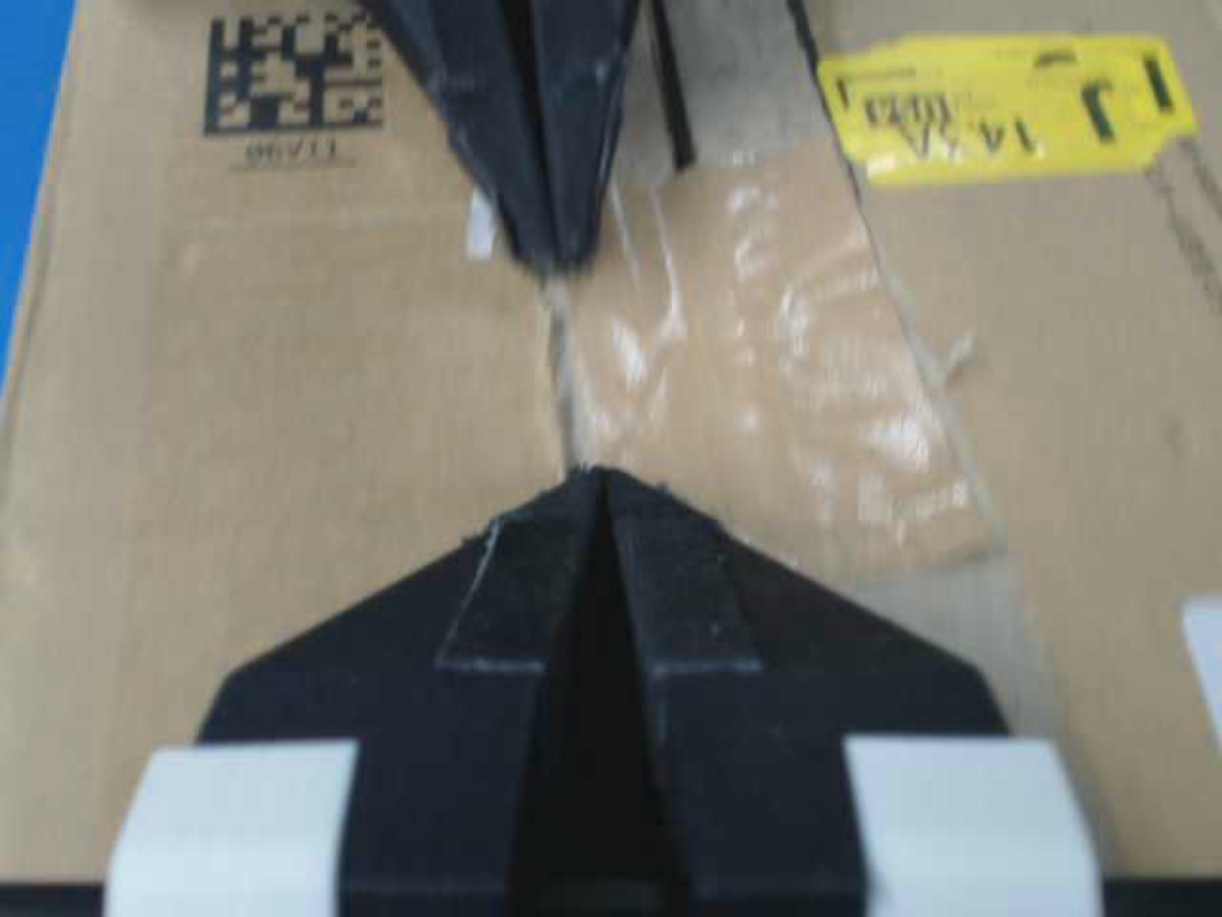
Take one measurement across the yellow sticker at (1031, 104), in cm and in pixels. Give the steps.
Physical size ≈ 5.3 cm
Edge pixels: (833, 114), (1187, 97)
Size in pixels = √((1187 − 833)² + (114 − 97)²) = 354 px
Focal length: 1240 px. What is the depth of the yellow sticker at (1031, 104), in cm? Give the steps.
Distance from the camera = focal length × physical size ÷ size in pixels = 1240 × 5.3 ÷ 354 = 18.6 cm
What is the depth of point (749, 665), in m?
0.09
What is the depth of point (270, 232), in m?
0.17
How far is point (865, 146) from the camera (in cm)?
17.3
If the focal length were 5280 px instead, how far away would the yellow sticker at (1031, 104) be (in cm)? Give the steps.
Distance from the camera = focal length × physical size ÷ size in pixels = 5280 × 5.3 ÷ 354 = 79.1 cm
